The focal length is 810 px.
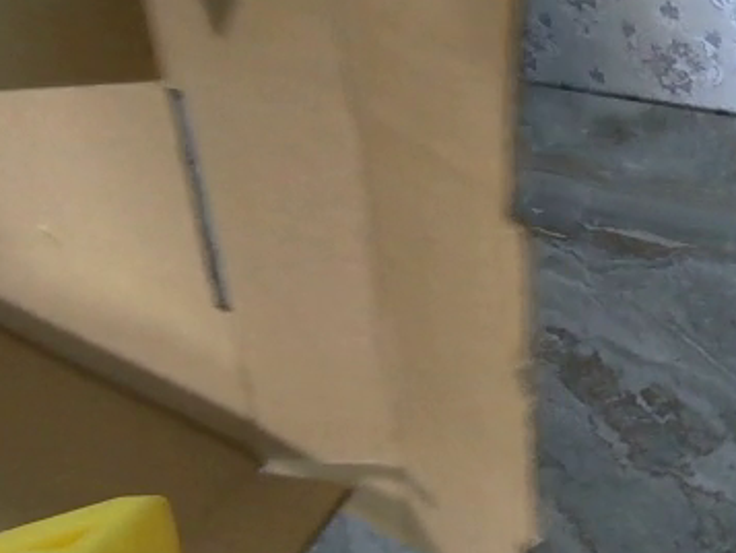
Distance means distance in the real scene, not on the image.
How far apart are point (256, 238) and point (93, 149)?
0.059 metres

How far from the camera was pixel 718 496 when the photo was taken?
0.385 meters

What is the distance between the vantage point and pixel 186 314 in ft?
0.731

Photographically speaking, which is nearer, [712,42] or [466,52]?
[466,52]

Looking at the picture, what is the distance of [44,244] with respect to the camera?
260mm

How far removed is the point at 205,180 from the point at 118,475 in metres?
0.097

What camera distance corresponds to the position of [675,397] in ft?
1.379

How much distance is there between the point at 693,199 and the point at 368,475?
14.23 inches

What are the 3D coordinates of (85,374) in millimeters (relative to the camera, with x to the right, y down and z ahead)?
(-92, 32, 279)

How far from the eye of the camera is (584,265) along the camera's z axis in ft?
1.595

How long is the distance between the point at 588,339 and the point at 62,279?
11.71 inches

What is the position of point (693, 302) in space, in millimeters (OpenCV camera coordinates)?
(187, 15, 446)

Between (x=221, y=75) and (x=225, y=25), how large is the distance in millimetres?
11

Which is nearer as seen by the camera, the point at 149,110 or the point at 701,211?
the point at 149,110

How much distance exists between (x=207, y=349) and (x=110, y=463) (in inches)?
1.99

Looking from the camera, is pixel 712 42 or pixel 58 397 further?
pixel 712 42

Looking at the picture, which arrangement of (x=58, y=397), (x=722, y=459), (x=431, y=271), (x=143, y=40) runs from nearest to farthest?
(x=431, y=271) → (x=143, y=40) → (x=58, y=397) → (x=722, y=459)

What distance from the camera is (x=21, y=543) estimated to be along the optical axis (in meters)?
0.085

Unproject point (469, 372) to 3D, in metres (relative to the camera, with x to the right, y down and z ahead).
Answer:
(0.017, 0.016, 0.133)

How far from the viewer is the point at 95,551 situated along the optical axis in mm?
82

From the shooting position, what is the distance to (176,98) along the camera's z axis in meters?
0.183

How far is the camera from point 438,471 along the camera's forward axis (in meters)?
0.162

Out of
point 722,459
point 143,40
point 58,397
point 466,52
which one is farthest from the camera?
point 722,459
